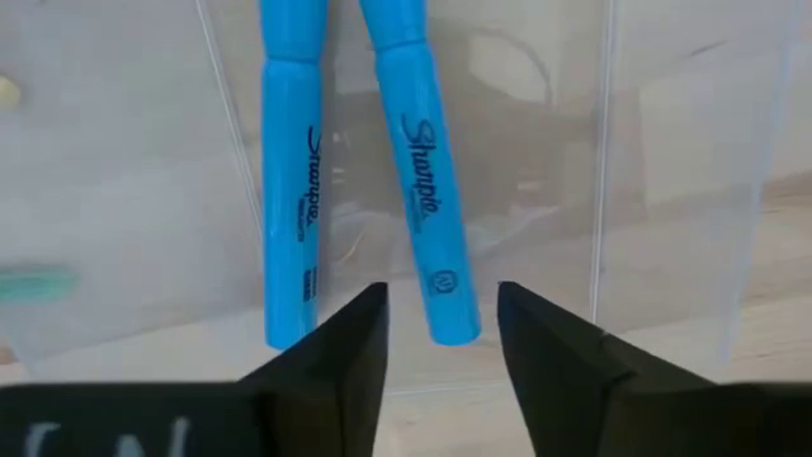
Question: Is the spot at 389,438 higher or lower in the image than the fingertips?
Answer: In the image, the spot at 389,438 appears lower than the fingertips.

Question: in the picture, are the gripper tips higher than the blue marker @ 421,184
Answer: No.

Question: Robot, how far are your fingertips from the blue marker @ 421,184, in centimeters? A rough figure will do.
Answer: Close to 3 centimeters.

